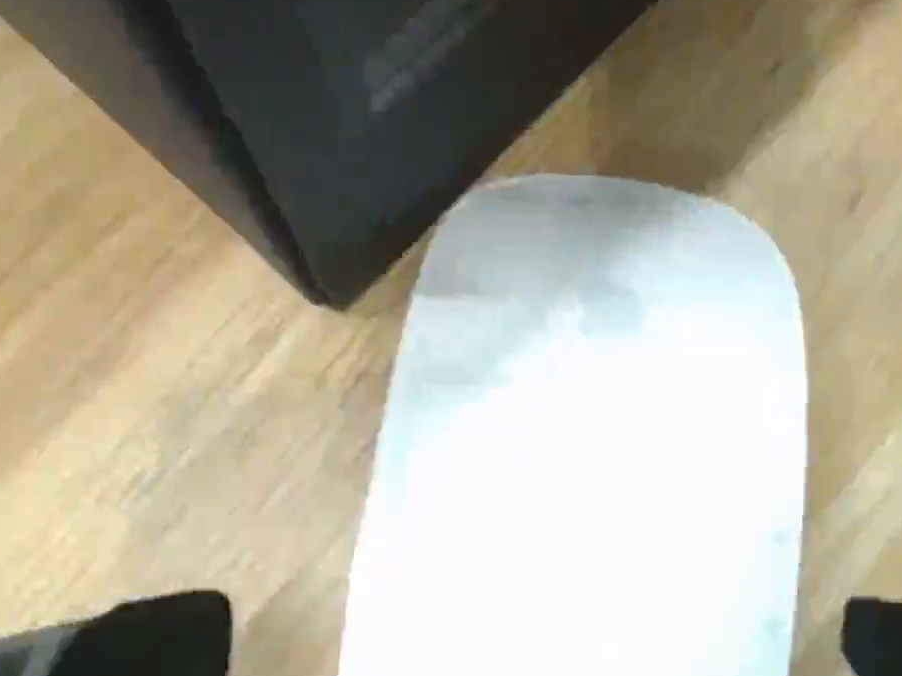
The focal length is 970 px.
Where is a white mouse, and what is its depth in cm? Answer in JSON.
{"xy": [568, 629], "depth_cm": 12.4}
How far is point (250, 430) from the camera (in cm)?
14.6
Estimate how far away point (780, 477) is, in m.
0.13
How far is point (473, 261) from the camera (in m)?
0.14
